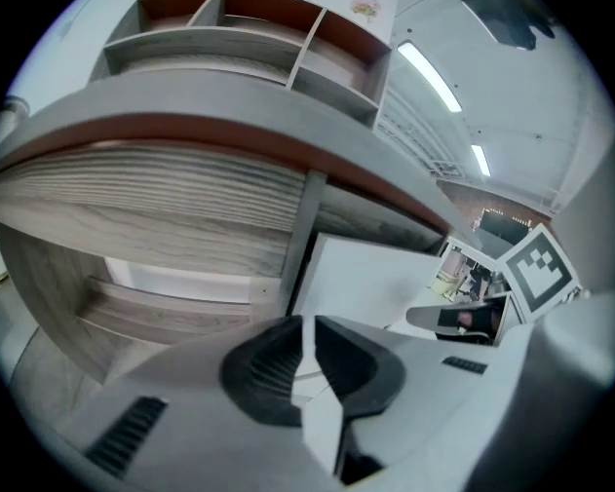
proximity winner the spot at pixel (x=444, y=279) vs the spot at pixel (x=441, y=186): The spot at pixel (x=444, y=279)
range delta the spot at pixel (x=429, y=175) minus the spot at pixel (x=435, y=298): 215 cm
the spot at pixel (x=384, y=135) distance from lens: 280 cm
